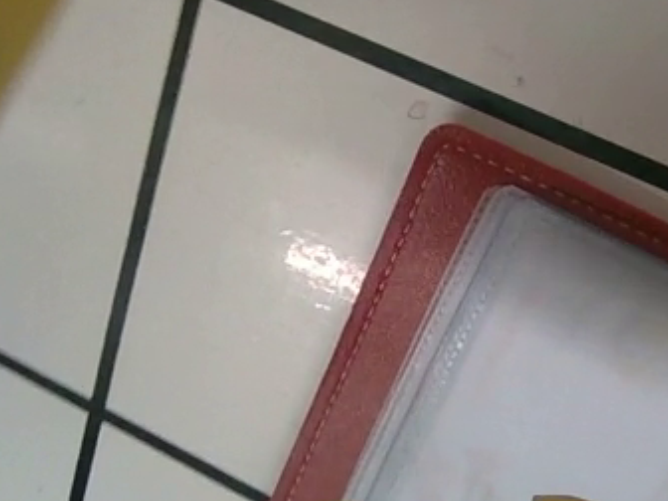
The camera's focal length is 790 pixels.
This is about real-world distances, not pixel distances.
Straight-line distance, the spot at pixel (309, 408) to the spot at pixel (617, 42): 9.3 centimetres.
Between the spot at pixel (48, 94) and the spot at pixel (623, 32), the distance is 11.5 centimetres.
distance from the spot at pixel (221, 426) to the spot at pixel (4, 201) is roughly 6.9 centimetres
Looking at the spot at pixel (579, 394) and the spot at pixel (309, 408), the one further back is the spot at pixel (309, 408).
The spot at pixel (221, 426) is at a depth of 17.6 centimetres.
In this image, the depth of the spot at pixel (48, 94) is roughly 17.0 centimetres.
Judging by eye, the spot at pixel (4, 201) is 18.2 centimetres from the camera.
